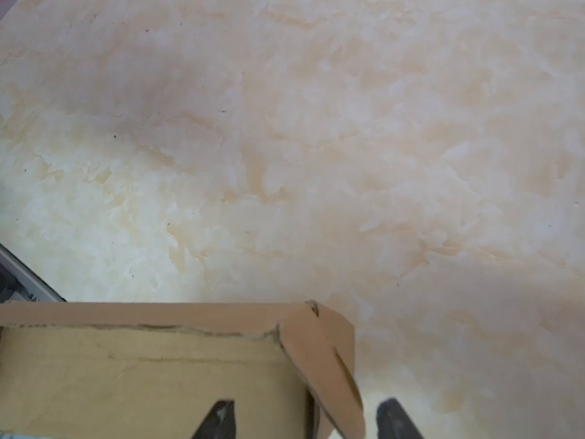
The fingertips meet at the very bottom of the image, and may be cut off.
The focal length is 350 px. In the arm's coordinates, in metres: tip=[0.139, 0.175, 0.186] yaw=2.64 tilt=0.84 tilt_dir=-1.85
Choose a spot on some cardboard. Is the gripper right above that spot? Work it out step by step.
Cardboard: pixel (97, 372)
Where the gripper would land: (323, 406)
Gap right in the image ≈ -0.096 m
Gap up in the image ≈ 0.009 m
Image right, in the arm's axes = (cos(yaw), sin(yaw)) = (cos(2.64), sin(2.64)) = (-0.877, 0.481)
Image up, in the arm's axes = (-sin(yaw), cos(yaw)) = (-0.481, -0.877)
Move = gap right · image right + gap up · image up = -0.096 · (-0.877, 0.481) + 0.009 · (-0.481, -0.877) = (0.080, -0.054) m
Target = tip + move = (0.139, 0.175) + (0.080, -0.054) = (0.219, 0.121) m
Distance to move = √(0.080² + (-0.054)²) = 0.097 m
Lined up (within 0.02 m)? 0.097 ≥ 0.02, so no
